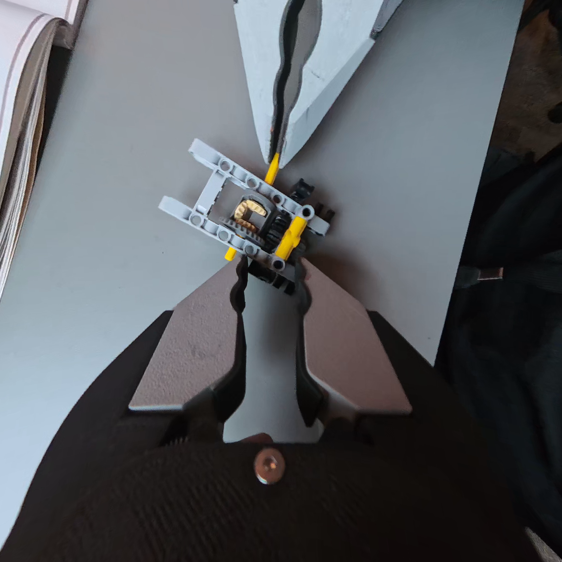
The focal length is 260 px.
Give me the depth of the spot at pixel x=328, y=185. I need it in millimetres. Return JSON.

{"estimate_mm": 169}

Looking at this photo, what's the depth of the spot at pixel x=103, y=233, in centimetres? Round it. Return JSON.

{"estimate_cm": 15}

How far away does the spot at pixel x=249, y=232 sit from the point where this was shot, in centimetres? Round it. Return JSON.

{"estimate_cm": 14}

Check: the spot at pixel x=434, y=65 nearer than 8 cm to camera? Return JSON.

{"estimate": false}

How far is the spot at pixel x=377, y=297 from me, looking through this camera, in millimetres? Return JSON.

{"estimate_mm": 166}

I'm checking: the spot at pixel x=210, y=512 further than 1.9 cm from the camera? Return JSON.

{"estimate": true}

